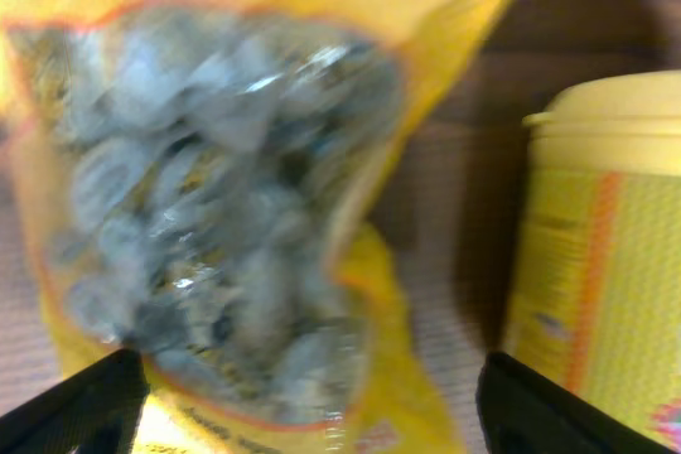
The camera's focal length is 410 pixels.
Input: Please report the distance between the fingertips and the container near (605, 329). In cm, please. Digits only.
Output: 6.5
